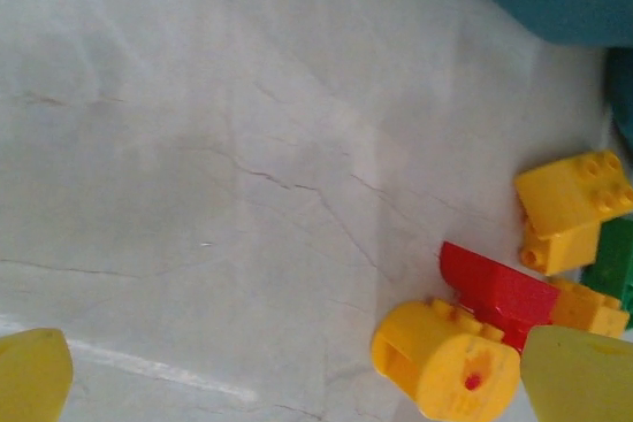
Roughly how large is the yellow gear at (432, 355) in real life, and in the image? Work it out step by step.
Physical size: about 6.8 cm
Edges: (383, 319), (504, 408)
Size in pixels = sqrt((504 - 383)^2 + (408 - 319)^2) = 150 px
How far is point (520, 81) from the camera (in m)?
0.208
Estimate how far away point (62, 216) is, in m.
0.136
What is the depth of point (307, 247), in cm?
17.6
